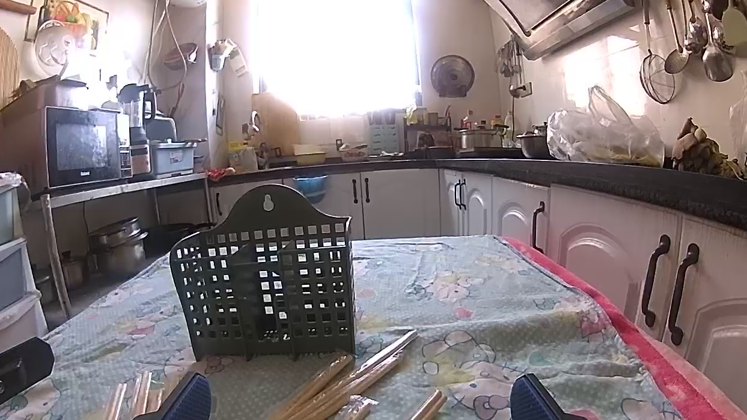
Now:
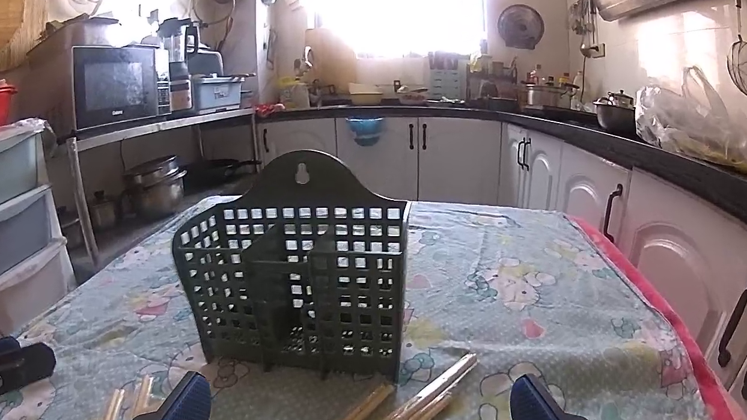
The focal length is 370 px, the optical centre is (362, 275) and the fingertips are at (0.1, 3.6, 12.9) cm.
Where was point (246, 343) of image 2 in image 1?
[230, 338]
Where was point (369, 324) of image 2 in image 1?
[329, 320]
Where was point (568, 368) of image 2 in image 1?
[495, 331]
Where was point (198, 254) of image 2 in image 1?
[190, 266]
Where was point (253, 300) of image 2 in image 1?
[236, 299]
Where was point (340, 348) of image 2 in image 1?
[307, 337]
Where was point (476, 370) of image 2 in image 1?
[417, 340]
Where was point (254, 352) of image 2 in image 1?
[237, 345]
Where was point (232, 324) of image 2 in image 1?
[218, 323]
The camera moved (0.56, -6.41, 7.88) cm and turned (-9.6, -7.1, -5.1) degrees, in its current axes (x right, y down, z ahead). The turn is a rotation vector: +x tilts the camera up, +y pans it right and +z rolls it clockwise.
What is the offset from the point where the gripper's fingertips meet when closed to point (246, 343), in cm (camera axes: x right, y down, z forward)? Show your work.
In image 1: (230, 338)
Lens distortion: small
With the camera's turn undone = (230, 338) rotated by (9.6, 7.1, 5.1) degrees = (279, 265)
Disparity in y = 265 - 343 = -78 px
Pixels from centre = 265 - 275 = -10 px
Depth = (focal length * move down - pixels from centre * move ahead) / disparity = (370 * (-6.41) - (-10) * 7.88) / (-78) = (-2371.7 - (-78.8)) / (-78) = -2292.9 / (-78) = 29.4 cm
Right of the camera: about -9.6 cm
Down from the camera: about 5.6 cm
From the fingertips = (right, down, depth) - fingertips = (-9.6, 5.6, 29.4) - (0.1, 3.6, 12.9) = (-9.7, 2.0, 16.5) cm
Would closing now pinch that exact spot? no
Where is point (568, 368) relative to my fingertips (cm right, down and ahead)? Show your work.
In image 1: (495, 331)
Lens distortion: too large to triangulate
Estimated depth: about 26.2 cm
Right of the camera: about 16.9 cm
Down from the camera: about 7.6 cm
From the fingertips = (right, down, depth) - fingertips = (16.9, 7.6, 26.2) - (0.1, 3.6, 12.9) = (16.8, 4.0, 13.3) cm
Would closing now pinch that exact spot? no
